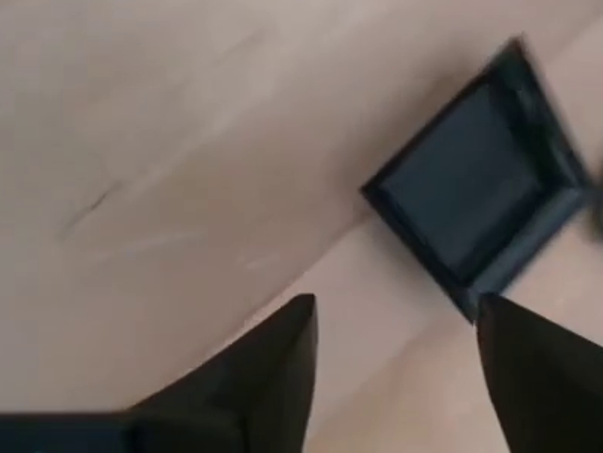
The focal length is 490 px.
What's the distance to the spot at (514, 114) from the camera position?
around 14.7 cm
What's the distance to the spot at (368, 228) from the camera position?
around 14.9 cm
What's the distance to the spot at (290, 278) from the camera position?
around 14.6 cm
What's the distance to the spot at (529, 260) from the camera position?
around 16.2 cm
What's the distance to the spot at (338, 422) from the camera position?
around 16.6 cm
